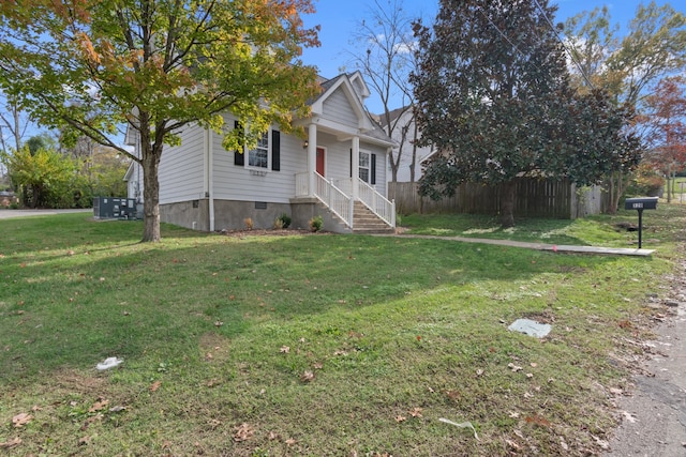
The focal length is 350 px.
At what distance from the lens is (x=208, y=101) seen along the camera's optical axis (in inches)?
323

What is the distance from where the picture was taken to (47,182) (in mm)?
23469

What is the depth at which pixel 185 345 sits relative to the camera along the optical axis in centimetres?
341

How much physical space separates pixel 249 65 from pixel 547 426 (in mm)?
7991

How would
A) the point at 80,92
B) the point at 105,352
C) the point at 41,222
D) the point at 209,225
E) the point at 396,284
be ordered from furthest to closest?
the point at 41,222
the point at 209,225
the point at 80,92
the point at 396,284
the point at 105,352

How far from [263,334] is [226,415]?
1.17 metres

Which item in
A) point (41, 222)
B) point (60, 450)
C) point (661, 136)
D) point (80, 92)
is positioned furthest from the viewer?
point (661, 136)

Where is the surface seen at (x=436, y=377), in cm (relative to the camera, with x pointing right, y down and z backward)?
(77, 122, -291)

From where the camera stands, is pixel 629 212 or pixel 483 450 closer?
pixel 483 450

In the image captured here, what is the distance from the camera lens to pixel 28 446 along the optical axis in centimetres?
217

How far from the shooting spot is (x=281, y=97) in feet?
28.1

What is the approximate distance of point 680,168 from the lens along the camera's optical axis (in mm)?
18734

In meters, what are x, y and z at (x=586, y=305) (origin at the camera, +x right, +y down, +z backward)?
(3.20, 1.01, -4.64)

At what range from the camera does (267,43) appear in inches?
324

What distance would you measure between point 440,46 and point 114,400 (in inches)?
533

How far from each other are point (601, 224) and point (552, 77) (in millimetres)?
5917

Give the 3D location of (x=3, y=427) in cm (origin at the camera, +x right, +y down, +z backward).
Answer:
(-223, 131, -232)

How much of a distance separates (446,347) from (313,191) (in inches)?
369

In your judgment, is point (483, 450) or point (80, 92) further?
point (80, 92)

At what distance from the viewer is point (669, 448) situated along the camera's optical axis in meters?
2.21

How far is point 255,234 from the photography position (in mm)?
10109

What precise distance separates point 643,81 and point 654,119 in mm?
2528

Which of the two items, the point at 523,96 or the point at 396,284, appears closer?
the point at 396,284
